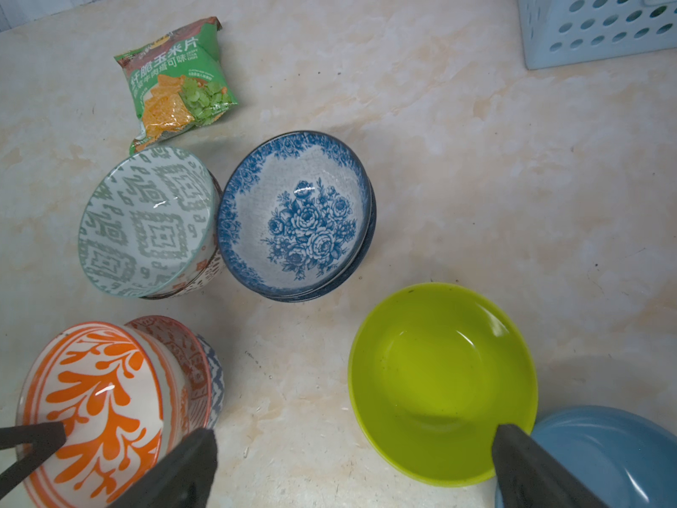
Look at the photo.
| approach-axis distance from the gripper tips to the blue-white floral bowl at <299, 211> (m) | 0.17 |
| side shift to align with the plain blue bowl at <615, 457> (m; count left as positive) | -0.17 |
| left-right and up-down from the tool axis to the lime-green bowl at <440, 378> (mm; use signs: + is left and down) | (-65, 77) |
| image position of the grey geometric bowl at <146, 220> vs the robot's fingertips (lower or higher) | higher |
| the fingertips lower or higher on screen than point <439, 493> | higher |
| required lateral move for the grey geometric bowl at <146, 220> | left |
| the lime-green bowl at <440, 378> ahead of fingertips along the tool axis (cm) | 9 |
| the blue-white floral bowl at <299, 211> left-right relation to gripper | left |
